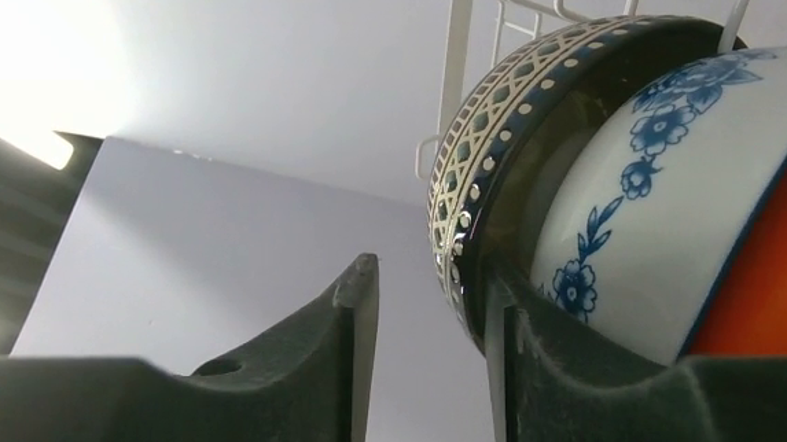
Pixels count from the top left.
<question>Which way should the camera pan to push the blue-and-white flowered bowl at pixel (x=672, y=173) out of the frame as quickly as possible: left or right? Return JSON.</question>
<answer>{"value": "left"}</answer>
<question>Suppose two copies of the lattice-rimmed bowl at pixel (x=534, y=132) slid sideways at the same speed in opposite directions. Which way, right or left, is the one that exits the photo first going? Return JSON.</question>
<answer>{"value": "right"}</answer>
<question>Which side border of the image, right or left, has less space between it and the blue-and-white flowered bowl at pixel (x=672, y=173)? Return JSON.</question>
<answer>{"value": "right"}</answer>
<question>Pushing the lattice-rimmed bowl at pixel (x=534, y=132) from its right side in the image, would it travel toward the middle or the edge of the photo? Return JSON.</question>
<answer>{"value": "the middle"}</answer>
